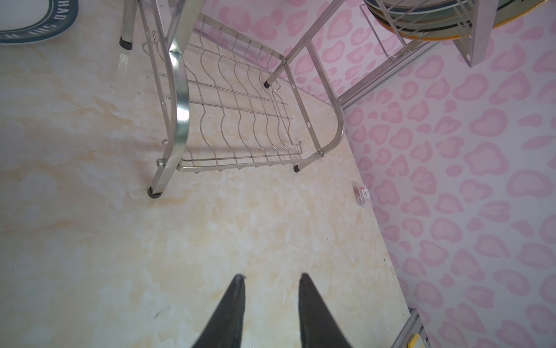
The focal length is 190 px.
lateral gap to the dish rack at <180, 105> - Left 7.1 cm.
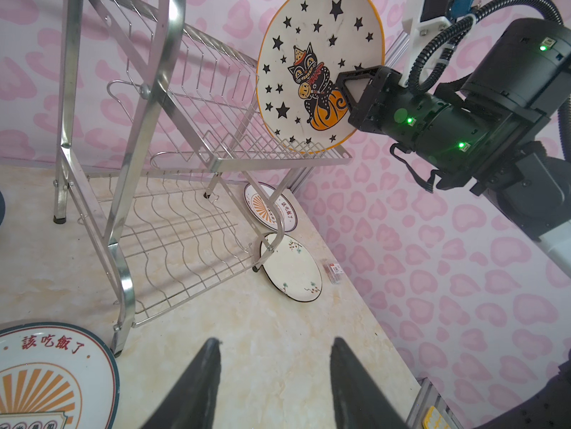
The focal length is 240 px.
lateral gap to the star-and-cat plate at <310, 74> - Right 5.9 cm.
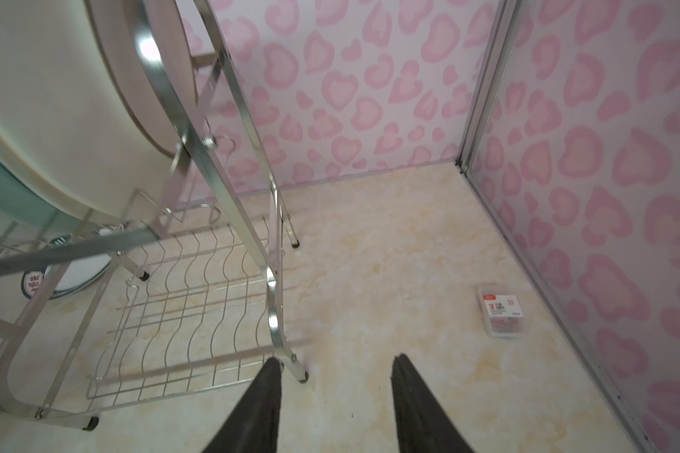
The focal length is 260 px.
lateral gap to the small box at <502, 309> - Right 25.1 cm.
